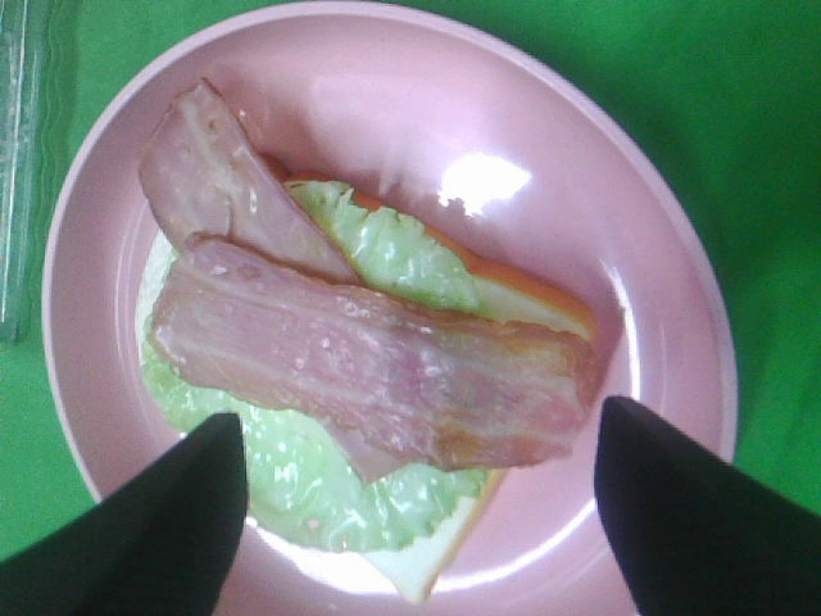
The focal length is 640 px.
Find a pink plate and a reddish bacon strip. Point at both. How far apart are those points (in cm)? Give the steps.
Pink plate: pixel (406, 103), depth ≈ 18.5 cm
Reddish bacon strip: pixel (445, 390), depth ≈ 17.6 cm
Offset across the image ≈ 8.2 cm
Depth offset = 18.5 - 17.6 = 0.9 cm
Distance = sqrt(offset across the image^2 + depth offset^2) = sqrt(8.2^2 + 0.9^2) = 8.2 cm
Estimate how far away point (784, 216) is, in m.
0.170
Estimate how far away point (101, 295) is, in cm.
22.1
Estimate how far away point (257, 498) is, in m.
0.208
